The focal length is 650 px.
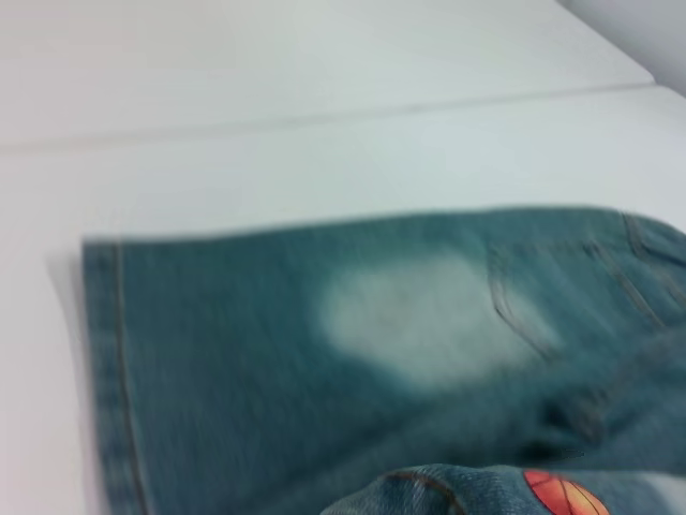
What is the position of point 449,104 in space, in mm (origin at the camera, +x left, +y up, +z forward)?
(-109, 150, 627)

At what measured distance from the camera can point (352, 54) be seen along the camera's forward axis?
0.64 meters

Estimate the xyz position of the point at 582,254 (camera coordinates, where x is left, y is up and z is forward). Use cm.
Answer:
(-18.9, 0.5, 50.4)

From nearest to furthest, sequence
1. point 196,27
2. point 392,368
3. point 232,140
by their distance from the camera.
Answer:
point 392,368, point 232,140, point 196,27

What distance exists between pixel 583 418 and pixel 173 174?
0.933 feet

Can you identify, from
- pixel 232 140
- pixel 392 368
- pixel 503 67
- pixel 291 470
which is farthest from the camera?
pixel 503 67

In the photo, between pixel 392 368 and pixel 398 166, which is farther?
pixel 398 166

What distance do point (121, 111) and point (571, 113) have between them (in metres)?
0.48

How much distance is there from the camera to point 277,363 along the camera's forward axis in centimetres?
34.0

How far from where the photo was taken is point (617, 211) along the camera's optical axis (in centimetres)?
56.0

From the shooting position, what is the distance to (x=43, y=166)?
1.270 ft

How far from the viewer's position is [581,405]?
1.179 feet

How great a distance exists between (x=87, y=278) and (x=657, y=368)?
336mm

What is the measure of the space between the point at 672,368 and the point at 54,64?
0.46m

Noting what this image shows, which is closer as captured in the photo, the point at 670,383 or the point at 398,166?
the point at 670,383

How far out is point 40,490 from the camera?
258 millimetres

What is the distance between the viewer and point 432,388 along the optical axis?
0.36 metres

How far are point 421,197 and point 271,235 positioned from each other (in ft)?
0.47

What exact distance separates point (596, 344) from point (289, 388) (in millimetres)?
221

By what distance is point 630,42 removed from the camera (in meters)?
0.93

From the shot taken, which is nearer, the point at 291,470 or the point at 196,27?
the point at 291,470

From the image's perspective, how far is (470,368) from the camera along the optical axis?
0.38 metres

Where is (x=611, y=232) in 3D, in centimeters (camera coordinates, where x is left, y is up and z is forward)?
(-22.5, 2.4, 53.7)
